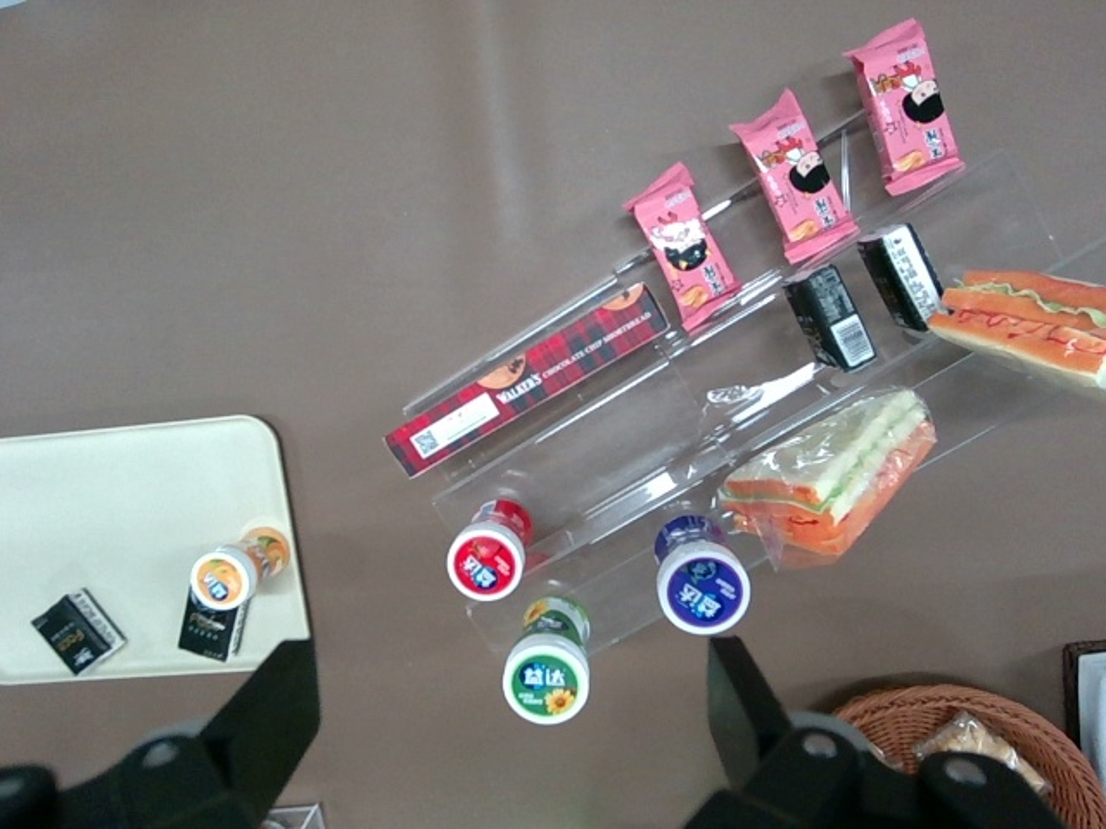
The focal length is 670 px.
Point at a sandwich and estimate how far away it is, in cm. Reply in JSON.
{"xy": [813, 491], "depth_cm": 35.7}
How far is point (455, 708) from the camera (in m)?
0.682
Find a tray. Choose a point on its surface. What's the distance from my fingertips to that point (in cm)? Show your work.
Where the fingertips would meet: at (518, 644), depth ≈ 15.5 cm
Tray: at (109, 510), depth ≈ 67.8 cm
Ahead = object depth - fingertip depth = 67.8 - 15.5 = 52.3 cm
Right of the fingertips ≈ -45.4 cm
Down from the fingertips ≈ 4.4 cm
Distance = √(ahead² + right² + down²) = √(52.3² + (-45.4)² + 4.4²) = 69.4 cm
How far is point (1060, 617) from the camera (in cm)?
61.6
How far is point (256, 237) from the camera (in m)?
0.628
